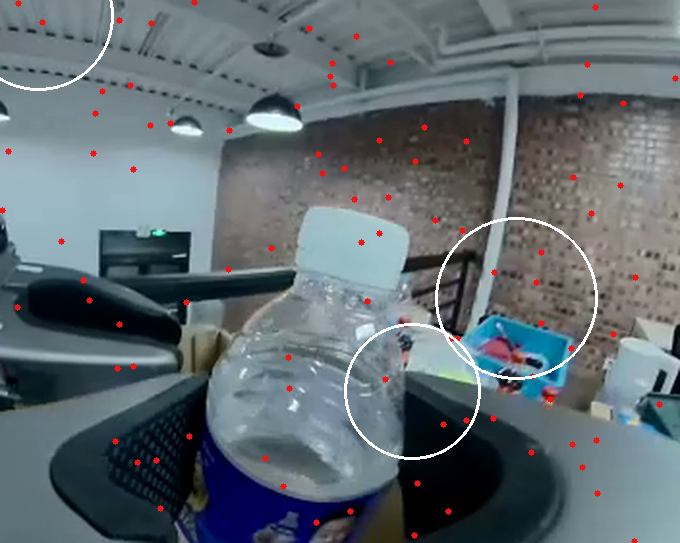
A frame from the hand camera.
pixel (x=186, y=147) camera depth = 4.9 m
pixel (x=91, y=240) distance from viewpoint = 4.2 m
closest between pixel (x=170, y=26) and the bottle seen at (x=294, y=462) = the bottle seen at (x=294, y=462)
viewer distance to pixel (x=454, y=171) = 2.6 m
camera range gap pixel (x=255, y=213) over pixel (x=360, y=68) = 1.7 m
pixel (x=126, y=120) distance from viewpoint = 3.9 m
